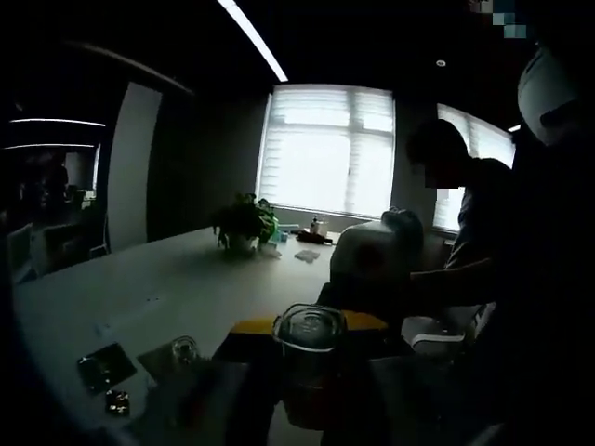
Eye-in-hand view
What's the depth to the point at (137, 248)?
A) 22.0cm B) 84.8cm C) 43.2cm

B

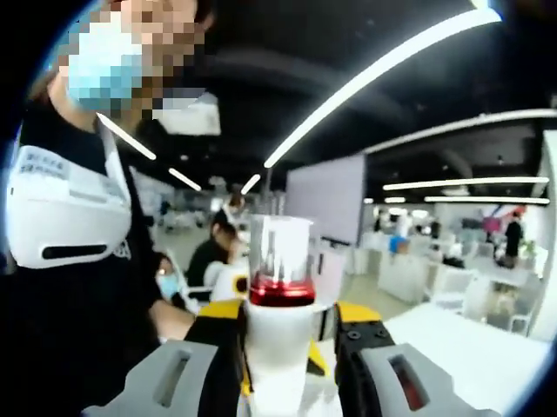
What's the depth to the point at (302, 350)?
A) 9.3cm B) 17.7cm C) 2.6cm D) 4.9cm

A

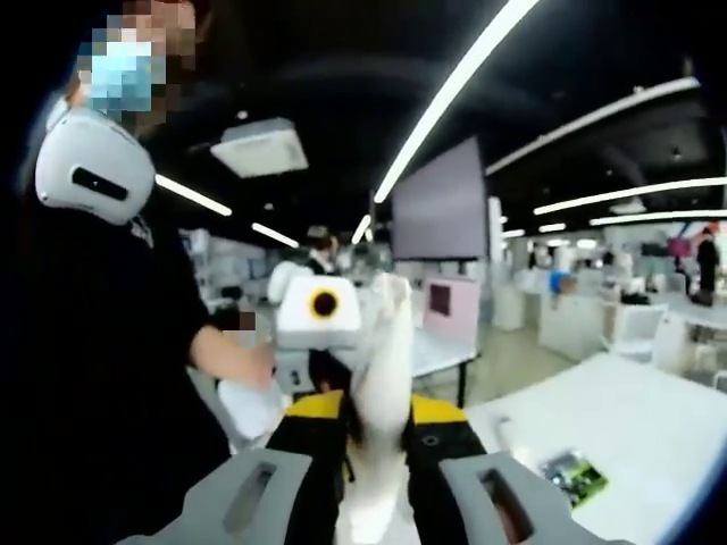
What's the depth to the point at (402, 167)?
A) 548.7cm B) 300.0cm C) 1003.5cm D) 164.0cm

B

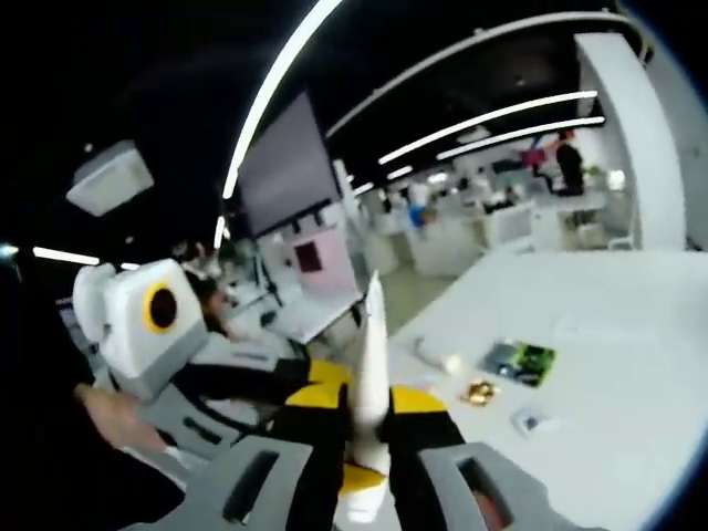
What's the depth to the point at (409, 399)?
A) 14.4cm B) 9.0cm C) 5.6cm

B

